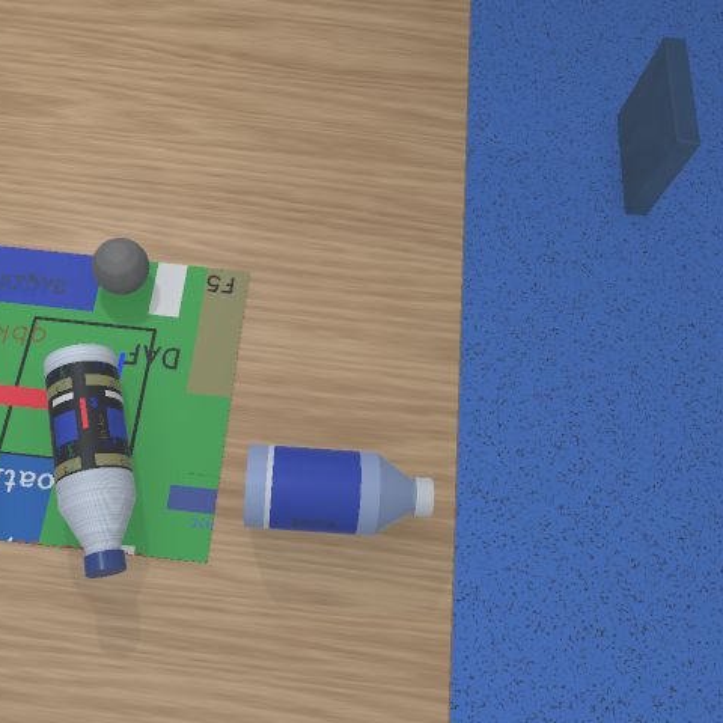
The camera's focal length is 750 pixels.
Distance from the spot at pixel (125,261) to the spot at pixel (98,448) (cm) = 17.1
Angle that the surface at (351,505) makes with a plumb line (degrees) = 57
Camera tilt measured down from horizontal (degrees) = 64
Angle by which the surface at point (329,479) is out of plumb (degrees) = 89
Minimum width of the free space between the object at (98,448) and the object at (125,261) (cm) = 6.4
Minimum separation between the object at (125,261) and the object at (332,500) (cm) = 18.1
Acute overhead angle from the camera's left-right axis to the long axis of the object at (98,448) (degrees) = 75
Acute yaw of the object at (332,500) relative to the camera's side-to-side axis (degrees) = 1
